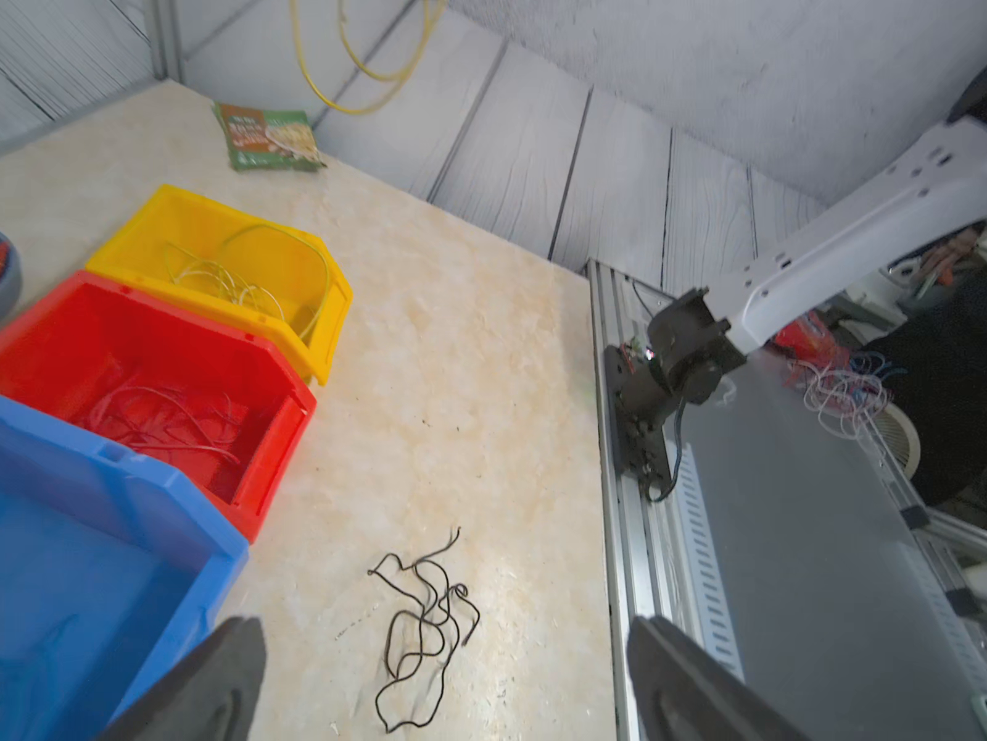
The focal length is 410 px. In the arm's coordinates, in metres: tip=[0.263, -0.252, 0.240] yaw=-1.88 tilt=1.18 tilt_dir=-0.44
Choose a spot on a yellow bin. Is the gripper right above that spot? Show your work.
Yellow bin: at (253, 273)
Spot straight below the gripper: (326, 711)
Offset right in the picture: about -0.127 m
Offset up in the picture: about 0.324 m
Picture right, in the arm's axes = (cos(yaw), sin(yaw)) = (cos(-1.88), sin(-1.88)) = (-0.304, -0.953)
Picture up, in the arm's axes = (-sin(yaw), cos(yaw)) = (0.953, -0.304)
Move = offset right * picture right + offset up * picture up = -0.127 * (-0.304, -0.953) + 0.324 * (0.953, -0.304) = (0.347, 0.023) m
New position = tip + move = (0.263, -0.252) + (0.347, 0.023) = (0.610, -0.229) m
Distance to move = sqrt(0.347^2 + 0.023^2) = 0.348 m
Lined up (within 0.02 m)? 0.348 >= 0.02, so no
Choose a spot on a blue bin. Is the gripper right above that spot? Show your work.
Blue bin: at (34, 562)
Spot straight below the gripper: (326, 711)
Offset right in the picture: about -0.186 m
Offset up in the picture: about 0.067 m
Picture right, in the arm's axes = (cos(yaw), sin(yaw)) = (cos(-1.88), sin(-1.88)) = (-0.304, -0.953)
Picture up, in the arm's axes = (-sin(yaw), cos(yaw)) = (0.953, -0.304)
Move = offset right * picture right + offset up * picture up = -0.186 * (-0.304, -0.953) + 0.067 * (0.953, -0.304) = (0.120, 0.157) m
New position = tip + move = (0.263, -0.252) + (0.120, 0.157) = (0.383, -0.095) m
Distance to move = sqrt(0.120^2 + 0.157^2) = 0.198 m
Lined up (within 0.02 m)? 0.198 >= 0.02, so no
